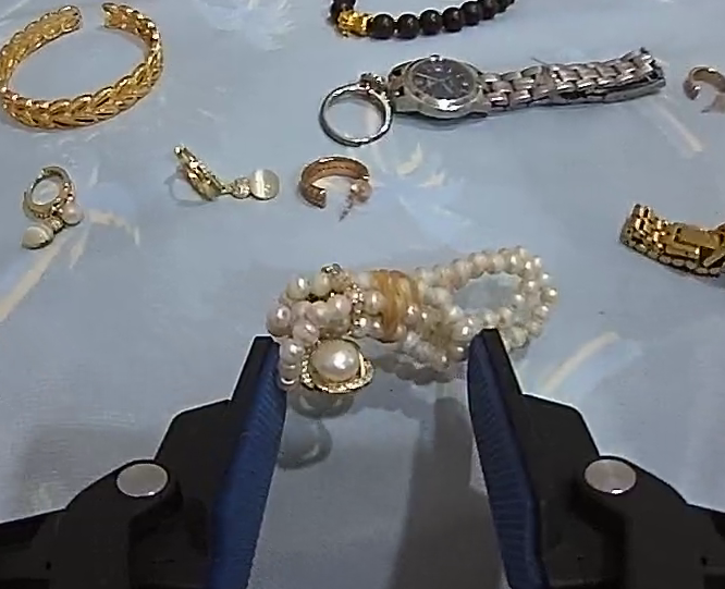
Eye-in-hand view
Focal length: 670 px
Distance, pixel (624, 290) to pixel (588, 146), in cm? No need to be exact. roughly 5 cm
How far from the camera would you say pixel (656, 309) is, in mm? The depth is 152 mm.
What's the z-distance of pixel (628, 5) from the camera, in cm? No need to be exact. Approximately 22 cm.
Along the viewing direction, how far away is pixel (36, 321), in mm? That's 148 mm.
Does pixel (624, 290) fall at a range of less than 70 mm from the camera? No.
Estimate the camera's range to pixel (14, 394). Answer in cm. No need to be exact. Pixel (14, 394) sits about 14 cm away.
